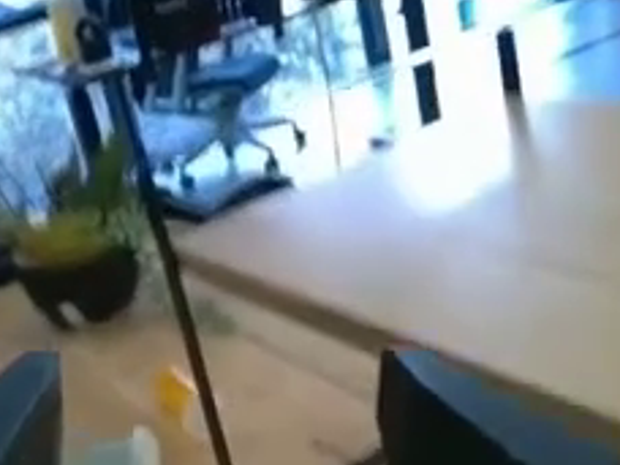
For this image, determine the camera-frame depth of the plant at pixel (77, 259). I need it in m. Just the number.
0.617

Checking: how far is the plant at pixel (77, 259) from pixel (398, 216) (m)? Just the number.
0.346

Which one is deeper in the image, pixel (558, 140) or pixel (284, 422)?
pixel (284, 422)

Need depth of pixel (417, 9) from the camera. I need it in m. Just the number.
3.526

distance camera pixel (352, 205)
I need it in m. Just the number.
0.352

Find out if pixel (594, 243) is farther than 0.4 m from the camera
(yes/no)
No.

